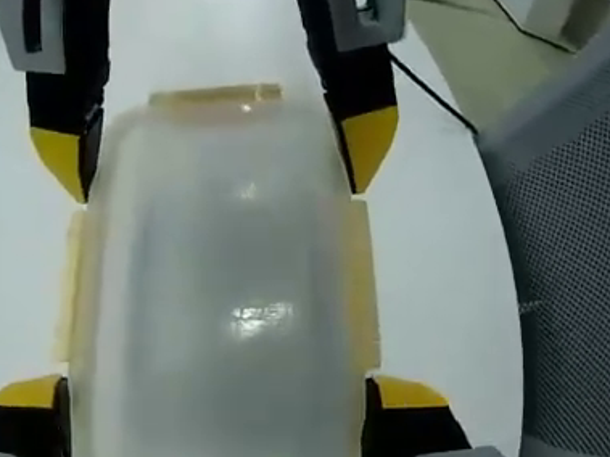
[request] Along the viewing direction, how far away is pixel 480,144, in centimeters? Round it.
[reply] 24 centimeters
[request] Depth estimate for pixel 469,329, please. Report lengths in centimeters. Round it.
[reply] 19 centimeters
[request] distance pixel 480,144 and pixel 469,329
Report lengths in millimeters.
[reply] 142 millimeters
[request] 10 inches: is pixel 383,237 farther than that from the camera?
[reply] nope
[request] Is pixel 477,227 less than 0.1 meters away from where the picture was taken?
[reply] nope
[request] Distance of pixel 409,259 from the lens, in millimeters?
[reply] 203 millimeters
